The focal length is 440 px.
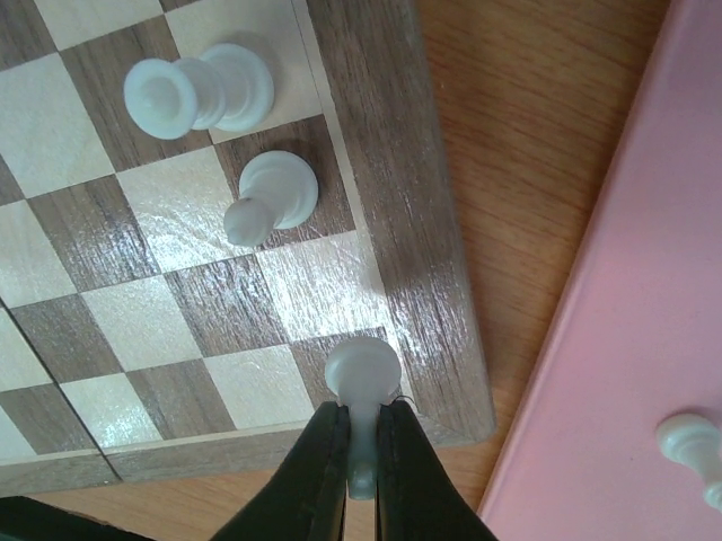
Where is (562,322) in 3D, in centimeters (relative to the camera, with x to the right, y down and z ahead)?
(6.1, 1.6, 13.4)

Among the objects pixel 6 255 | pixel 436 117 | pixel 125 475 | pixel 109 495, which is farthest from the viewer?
pixel 109 495

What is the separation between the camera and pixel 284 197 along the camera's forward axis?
99 millimetres

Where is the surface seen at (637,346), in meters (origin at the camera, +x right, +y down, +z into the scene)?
(0.093, 0.026, 0.148)

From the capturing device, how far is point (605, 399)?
158 millimetres

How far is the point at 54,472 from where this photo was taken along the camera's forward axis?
17.3 cm

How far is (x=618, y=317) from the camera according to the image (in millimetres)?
144

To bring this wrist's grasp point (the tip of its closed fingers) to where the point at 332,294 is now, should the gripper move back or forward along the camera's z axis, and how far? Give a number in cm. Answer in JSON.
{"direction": "forward", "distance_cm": 3.2}

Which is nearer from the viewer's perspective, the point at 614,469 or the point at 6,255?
the point at 6,255

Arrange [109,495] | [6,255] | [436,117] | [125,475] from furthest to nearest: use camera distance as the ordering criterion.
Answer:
[109,495] > [125,475] > [6,255] > [436,117]

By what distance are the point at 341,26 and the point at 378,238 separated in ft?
0.168

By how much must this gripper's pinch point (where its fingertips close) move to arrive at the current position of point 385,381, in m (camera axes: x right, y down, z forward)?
(0.004, -0.009, 0.004)

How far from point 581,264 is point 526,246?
0.060 ft

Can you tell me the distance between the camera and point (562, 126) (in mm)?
124

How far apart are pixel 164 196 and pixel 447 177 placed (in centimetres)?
7.6

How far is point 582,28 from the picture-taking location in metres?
0.114

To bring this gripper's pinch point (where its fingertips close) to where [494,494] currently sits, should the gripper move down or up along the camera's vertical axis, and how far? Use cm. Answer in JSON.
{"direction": "down", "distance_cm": 5.4}

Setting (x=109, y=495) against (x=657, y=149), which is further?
(x=109, y=495)

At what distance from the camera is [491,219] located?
0.138 m

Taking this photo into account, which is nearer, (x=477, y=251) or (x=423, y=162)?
(x=423, y=162)

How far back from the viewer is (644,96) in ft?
0.356

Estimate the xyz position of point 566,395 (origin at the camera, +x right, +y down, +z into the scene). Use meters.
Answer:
(0.074, 0.045, 0.159)

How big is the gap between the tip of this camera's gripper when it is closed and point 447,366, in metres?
0.046

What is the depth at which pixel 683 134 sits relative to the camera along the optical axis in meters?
0.119

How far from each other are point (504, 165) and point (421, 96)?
41mm

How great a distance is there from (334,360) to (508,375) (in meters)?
0.085

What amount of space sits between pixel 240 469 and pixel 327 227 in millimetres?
102
